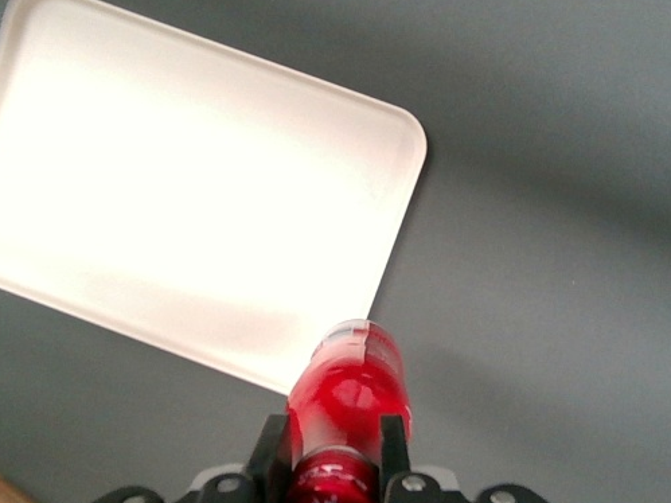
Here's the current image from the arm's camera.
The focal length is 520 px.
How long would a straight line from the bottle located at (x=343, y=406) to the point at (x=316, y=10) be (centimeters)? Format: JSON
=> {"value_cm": 38.5}
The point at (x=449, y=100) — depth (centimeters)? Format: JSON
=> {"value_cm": 44.8}
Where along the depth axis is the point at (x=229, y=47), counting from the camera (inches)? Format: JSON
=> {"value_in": 18.2}
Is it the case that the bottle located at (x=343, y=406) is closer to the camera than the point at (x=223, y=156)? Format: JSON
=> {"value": true}
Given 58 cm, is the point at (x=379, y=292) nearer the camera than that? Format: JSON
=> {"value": true}
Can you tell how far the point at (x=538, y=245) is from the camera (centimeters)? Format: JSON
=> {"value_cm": 44.7}
